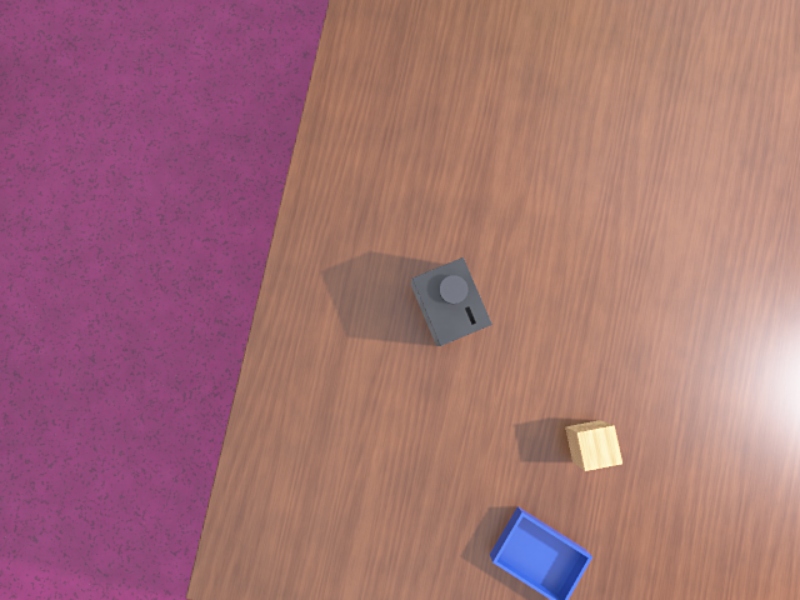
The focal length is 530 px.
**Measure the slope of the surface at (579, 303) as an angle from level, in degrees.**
0

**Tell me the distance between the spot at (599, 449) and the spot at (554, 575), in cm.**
17

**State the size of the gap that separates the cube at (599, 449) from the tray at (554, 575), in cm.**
8

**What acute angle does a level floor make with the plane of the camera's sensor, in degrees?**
5

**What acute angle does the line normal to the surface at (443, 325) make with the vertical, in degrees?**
0

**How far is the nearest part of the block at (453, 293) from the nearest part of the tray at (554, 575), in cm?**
22

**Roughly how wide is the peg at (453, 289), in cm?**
3

